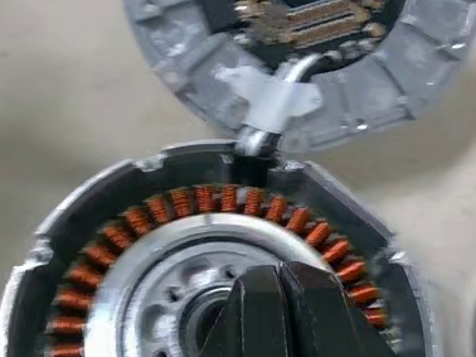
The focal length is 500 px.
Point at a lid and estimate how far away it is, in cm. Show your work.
Location: (228, 3)
Edges: (137, 38), (472, 38)
Apparent size = 472 - 137 = 335 px
True size ≈ 8.5 cm
Distance from the camera = focal length * true size / apparent size = 500 * 8.5 / 335 = 12.7 cm
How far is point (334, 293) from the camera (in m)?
0.08
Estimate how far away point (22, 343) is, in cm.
10.9
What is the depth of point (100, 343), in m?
0.11
